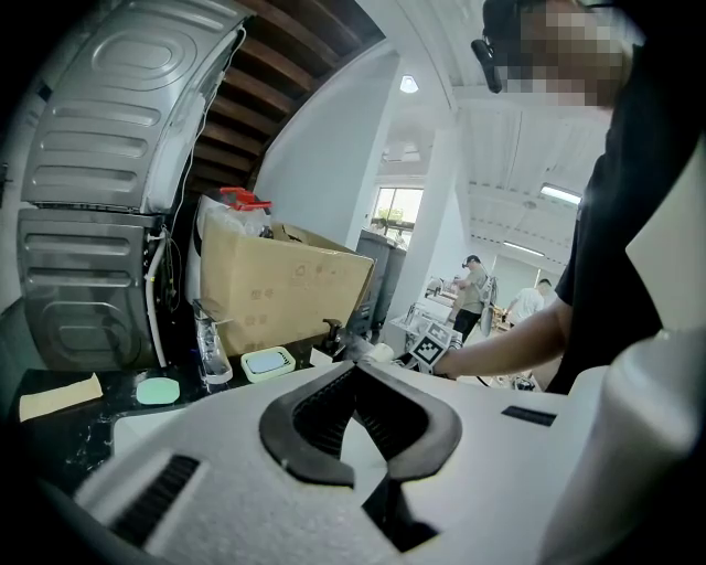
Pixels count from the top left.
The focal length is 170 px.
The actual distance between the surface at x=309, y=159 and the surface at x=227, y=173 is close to 124.2 cm.
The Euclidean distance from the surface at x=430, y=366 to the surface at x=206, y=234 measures 74.7 cm.
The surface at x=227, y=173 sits 147.6 cm from the camera.
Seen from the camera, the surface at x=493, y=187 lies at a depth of 217.0 cm.
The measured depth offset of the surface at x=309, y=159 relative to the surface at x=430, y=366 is 74.6 cm.
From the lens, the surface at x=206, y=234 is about 43.3 cm away.
